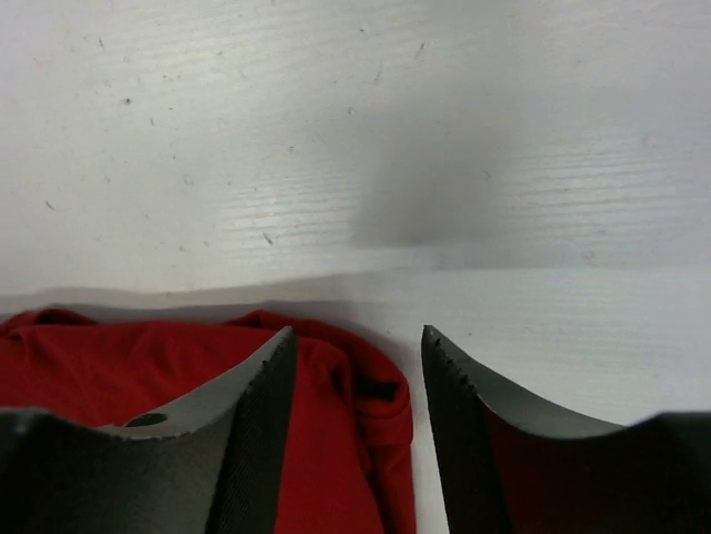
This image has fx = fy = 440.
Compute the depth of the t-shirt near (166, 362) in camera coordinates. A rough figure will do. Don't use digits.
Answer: One hundred eighty-seven millimetres.
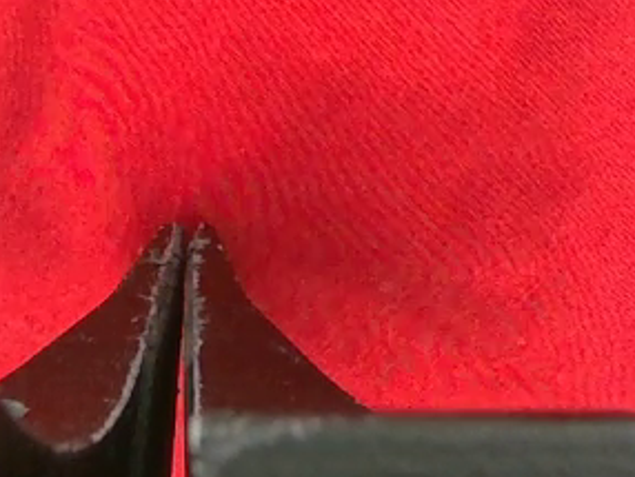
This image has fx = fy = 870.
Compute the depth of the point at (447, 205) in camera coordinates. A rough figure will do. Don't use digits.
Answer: One hundred forty millimetres.
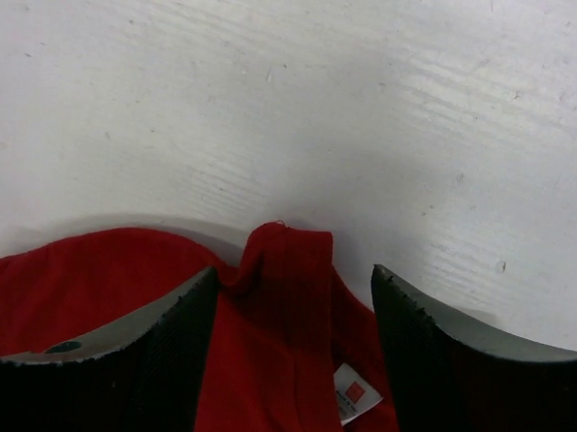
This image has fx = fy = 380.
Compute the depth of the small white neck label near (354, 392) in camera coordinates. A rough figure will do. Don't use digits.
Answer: One hundred sixty millimetres.
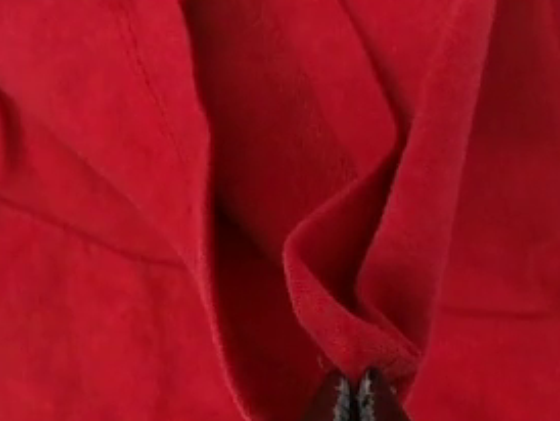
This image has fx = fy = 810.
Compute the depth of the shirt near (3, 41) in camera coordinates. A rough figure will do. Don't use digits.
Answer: Two hundred twenty-eight millimetres.
